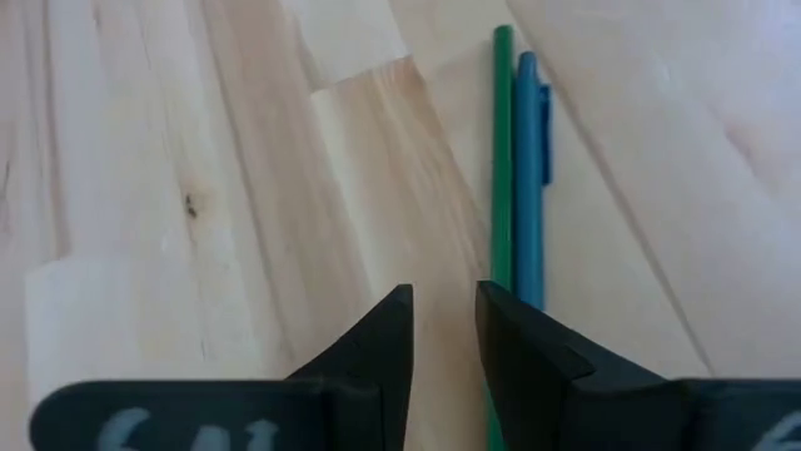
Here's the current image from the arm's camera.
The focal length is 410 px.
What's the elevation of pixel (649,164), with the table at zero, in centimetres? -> It's 0.0 cm up.
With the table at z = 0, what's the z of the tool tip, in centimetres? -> The drop is 2.6 cm.
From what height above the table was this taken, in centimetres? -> It's 13.7 cm up.
